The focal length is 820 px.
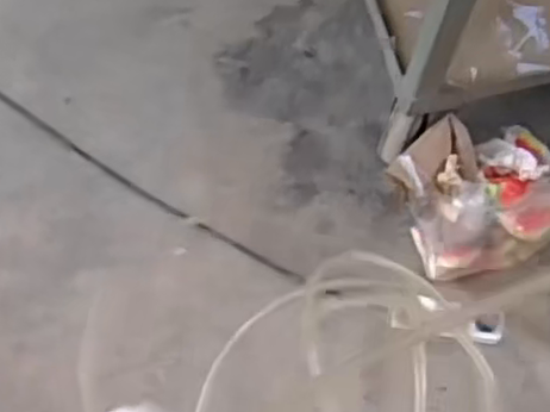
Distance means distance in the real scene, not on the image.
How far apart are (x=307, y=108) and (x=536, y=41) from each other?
403mm

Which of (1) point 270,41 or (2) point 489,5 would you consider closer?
(2) point 489,5

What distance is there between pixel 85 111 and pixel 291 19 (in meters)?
0.42

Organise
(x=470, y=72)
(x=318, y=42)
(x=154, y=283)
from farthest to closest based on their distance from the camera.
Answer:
(x=318, y=42) → (x=154, y=283) → (x=470, y=72)

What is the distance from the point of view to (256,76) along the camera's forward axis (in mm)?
1521

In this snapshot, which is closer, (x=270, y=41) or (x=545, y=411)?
(x=545, y=411)

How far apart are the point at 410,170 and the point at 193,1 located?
571mm

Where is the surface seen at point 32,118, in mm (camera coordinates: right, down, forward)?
(-442, -160, 1489)

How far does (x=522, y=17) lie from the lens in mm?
1363

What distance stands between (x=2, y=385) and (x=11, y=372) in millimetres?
28

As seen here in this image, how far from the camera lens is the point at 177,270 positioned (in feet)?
4.72

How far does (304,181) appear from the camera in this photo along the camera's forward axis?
146.5 centimetres

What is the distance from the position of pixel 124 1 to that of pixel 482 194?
77.1 cm

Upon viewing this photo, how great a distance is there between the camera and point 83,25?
1560mm

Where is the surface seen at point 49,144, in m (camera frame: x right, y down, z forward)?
(-0.407, -0.110, 1.469)

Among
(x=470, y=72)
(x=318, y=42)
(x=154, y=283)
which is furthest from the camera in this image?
(x=318, y=42)

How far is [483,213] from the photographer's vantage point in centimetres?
131.4

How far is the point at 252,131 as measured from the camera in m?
1.49

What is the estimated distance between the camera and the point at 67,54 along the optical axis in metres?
1.54

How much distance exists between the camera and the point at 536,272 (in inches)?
58.12

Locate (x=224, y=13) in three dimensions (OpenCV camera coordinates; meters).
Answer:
(-0.097, -0.366, 1.577)

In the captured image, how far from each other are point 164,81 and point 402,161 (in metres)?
0.49
